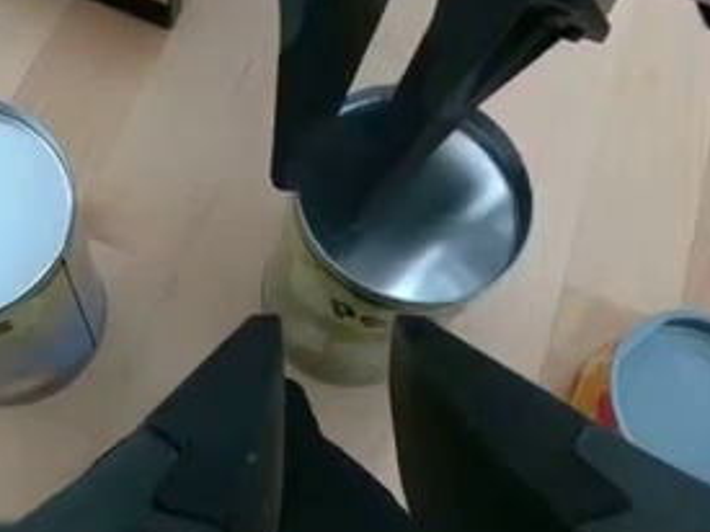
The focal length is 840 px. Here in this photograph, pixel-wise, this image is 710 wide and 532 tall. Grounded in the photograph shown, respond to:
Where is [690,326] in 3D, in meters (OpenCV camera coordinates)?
(0.118, 0.021, 0.316)

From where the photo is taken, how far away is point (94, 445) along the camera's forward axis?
0.945ft

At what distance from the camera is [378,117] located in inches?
8.87

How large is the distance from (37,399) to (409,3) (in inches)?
9.22

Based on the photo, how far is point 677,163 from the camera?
376mm

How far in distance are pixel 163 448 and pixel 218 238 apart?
0.26 metres

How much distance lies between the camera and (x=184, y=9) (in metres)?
0.36

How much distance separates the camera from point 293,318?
0.925 ft

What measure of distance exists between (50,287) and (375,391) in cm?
13.6

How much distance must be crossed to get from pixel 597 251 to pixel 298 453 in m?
0.16

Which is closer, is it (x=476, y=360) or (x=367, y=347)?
(x=476, y=360)

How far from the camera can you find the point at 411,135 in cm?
20.5

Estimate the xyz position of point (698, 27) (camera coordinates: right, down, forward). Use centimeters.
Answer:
(15.8, -11.2, 40.7)

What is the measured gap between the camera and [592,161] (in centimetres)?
36.9

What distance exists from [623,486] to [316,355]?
0.736ft

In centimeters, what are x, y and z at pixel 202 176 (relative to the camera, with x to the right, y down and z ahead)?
(-6.1, -3.6, 33.2)

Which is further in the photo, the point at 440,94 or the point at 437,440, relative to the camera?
the point at 440,94

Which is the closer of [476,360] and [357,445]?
[476,360]

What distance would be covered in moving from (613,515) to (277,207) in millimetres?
277

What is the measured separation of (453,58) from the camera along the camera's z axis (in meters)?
0.19

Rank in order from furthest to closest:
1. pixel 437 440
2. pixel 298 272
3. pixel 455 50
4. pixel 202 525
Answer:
pixel 298 272, pixel 455 50, pixel 437 440, pixel 202 525

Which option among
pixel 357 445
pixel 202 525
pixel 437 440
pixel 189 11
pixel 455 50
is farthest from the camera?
pixel 189 11

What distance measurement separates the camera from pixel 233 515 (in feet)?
0.21
